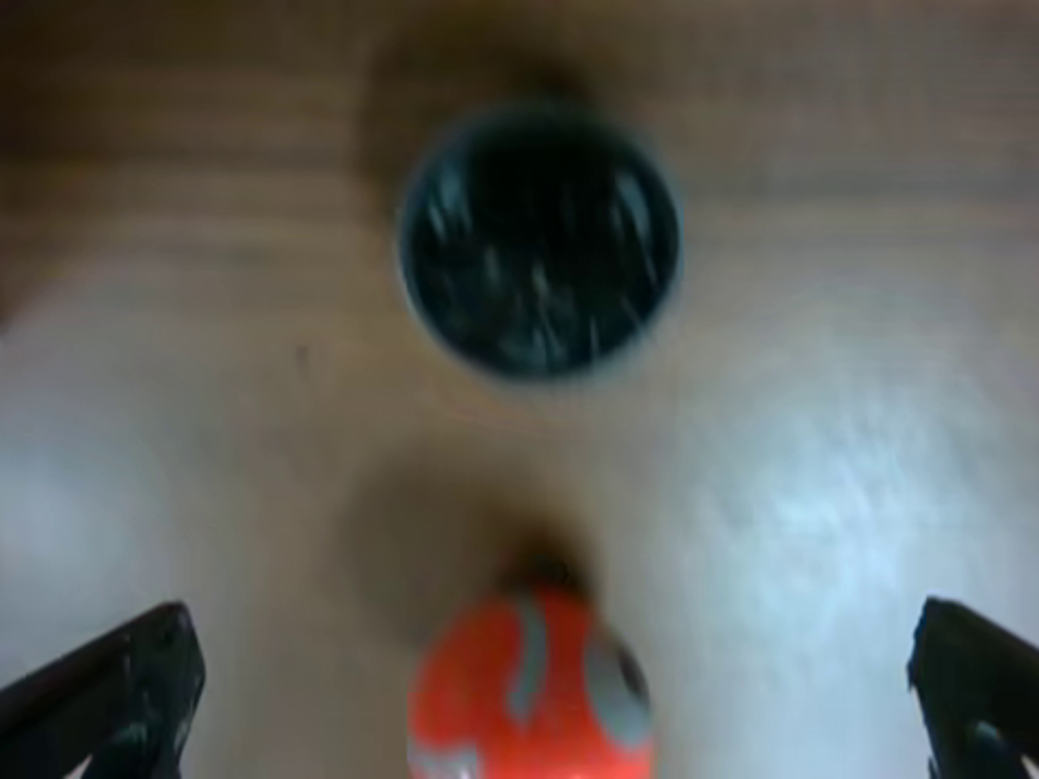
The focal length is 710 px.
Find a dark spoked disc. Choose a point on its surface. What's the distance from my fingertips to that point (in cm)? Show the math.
Where the fingertips would meet: pixel (537, 644), depth: about 9.5 cm
Dark spoked disc: pixel (537, 217), depth: about 12.5 cm
Forward = object depth - fingertip depth = 12.5 - 9.5 = 3.0 cm
Right of the fingertips: about 0.0 cm
Down from the fingertips: about -6.5 cm
Distance = sqrt(forward^2 + right^2 + down^2) = sqrt(3.0^2 + 0.0^2 + (-6.5)^2) = 7.2 cm
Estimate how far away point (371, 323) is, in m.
0.157
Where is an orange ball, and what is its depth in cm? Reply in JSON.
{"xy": [529, 695], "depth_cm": 14.4}
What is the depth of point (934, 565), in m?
0.183
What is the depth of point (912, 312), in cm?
15.5
